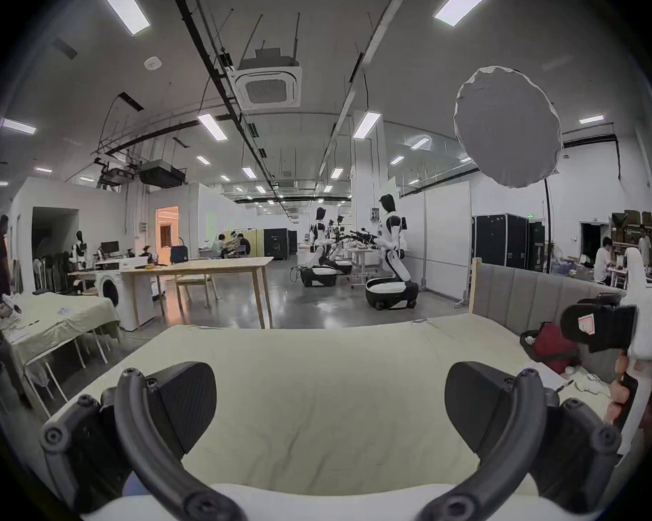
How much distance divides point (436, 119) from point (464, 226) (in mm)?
5304

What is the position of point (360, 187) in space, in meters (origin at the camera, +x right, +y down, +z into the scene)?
(1.060, -2.242, 5.933)

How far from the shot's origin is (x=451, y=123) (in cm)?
507.5

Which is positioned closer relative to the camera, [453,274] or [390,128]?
[453,274]

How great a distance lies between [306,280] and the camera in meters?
3.88

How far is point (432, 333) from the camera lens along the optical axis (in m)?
0.95

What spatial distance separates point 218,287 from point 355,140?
5787 millimetres

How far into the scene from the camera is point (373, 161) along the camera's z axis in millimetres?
5828

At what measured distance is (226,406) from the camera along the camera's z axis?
47.8cm

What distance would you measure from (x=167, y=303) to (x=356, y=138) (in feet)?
17.57

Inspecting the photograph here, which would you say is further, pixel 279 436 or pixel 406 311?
pixel 406 311

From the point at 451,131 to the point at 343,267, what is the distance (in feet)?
21.36

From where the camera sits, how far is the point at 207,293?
2.68 m

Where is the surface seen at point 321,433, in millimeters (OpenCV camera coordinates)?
(-15, 455, 405)

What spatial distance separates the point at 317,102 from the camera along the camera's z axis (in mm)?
4852

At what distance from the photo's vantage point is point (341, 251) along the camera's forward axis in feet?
17.71

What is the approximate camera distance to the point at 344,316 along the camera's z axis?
8.051 feet

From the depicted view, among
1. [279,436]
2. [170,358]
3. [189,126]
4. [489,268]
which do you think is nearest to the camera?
[279,436]

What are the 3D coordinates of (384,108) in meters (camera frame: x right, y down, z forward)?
(1.789, -4.761, 5.016)

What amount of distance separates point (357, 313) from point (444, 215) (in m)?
2.04

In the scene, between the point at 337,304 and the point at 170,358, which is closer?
the point at 170,358

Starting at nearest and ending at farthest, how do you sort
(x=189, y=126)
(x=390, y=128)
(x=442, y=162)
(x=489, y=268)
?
(x=489, y=268) → (x=189, y=126) → (x=390, y=128) → (x=442, y=162)

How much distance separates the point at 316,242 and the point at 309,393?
11.259 ft
